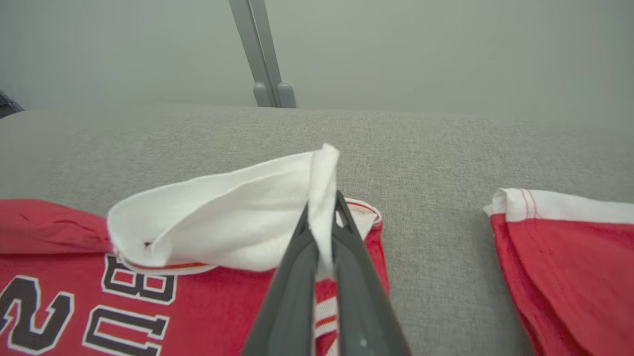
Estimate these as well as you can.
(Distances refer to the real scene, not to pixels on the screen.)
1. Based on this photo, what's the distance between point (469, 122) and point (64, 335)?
Around 15.8 inches.
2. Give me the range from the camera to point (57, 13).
Around 21.9 inches.
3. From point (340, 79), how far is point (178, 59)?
Around 16.1 inches.
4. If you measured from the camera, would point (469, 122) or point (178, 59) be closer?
Point (469, 122).
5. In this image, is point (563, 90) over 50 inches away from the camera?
No.
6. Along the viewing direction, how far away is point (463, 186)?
Around 8.1 inches.
